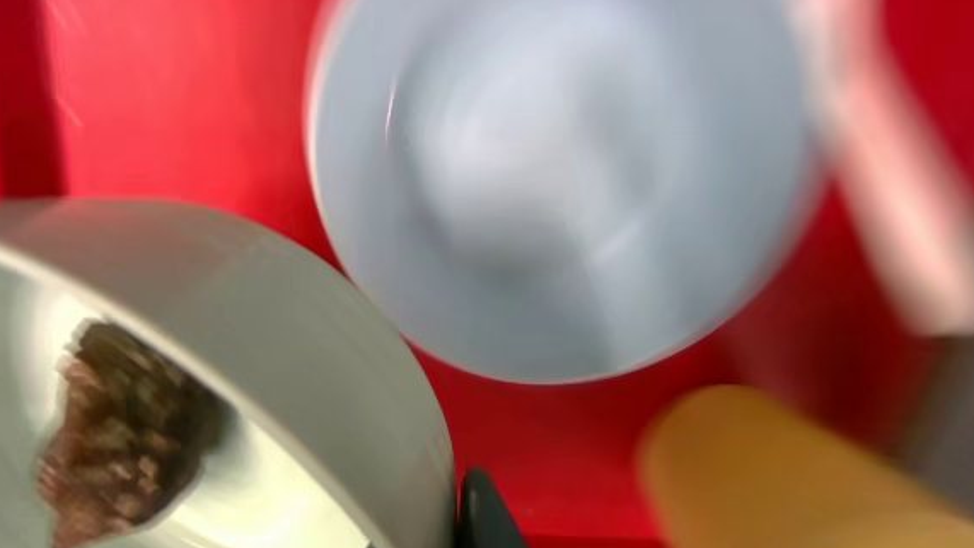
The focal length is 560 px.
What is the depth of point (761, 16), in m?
0.158
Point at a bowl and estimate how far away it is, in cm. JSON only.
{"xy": [558, 134], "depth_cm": 16.6}
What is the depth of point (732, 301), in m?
0.192
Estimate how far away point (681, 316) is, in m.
0.193
